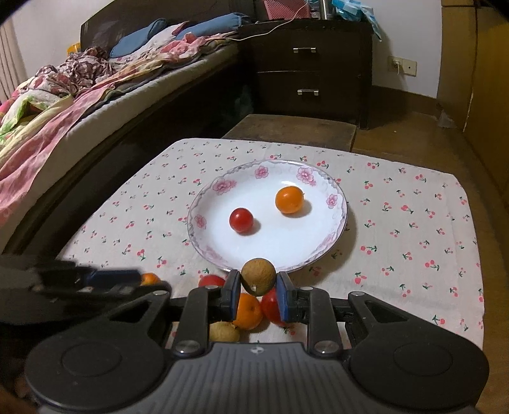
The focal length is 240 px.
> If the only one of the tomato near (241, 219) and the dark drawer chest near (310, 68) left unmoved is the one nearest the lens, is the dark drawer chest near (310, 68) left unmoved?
No
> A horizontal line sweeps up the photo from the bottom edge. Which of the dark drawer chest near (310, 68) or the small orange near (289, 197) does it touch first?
The small orange
